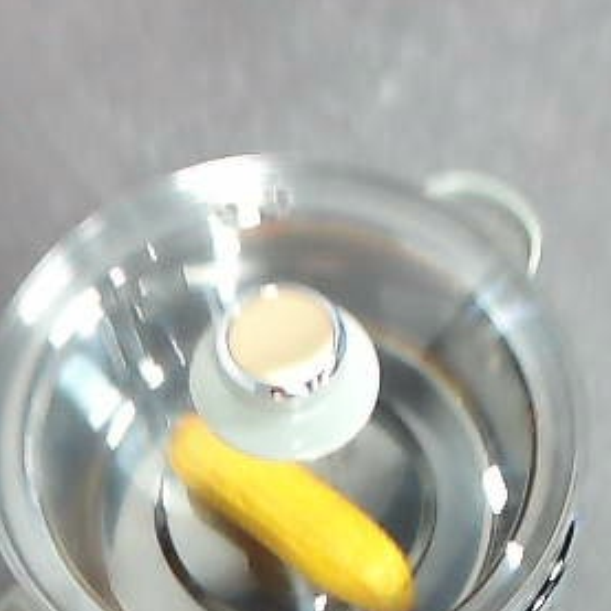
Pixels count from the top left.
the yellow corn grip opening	3.9 centimetres
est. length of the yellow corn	13.0 centimetres
